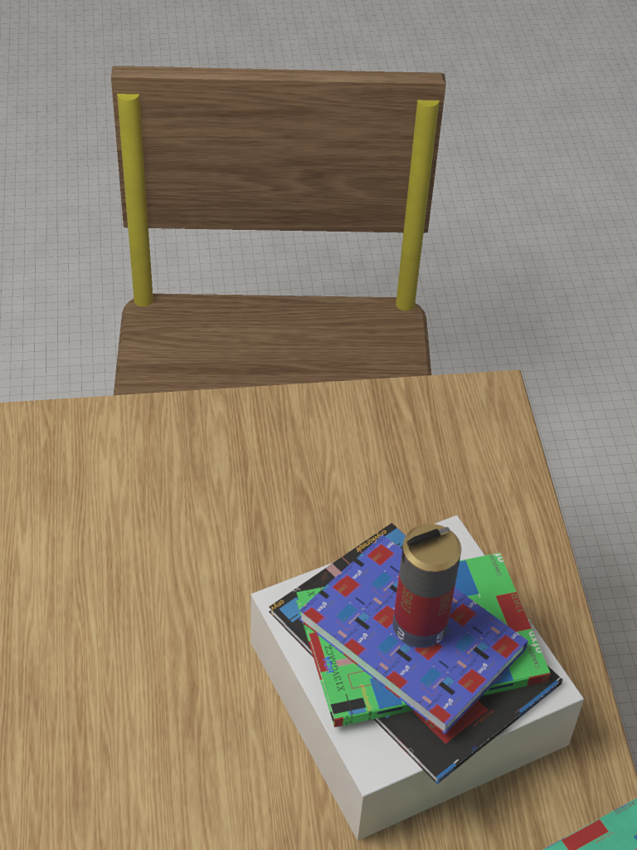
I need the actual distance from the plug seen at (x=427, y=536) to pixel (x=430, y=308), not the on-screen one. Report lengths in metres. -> 1.51 m
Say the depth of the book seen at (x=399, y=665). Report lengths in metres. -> 1.39 m
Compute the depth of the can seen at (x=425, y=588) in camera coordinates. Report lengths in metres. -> 1.32 m
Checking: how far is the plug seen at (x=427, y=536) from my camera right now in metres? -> 1.31 m
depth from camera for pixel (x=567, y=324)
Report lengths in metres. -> 2.77 m
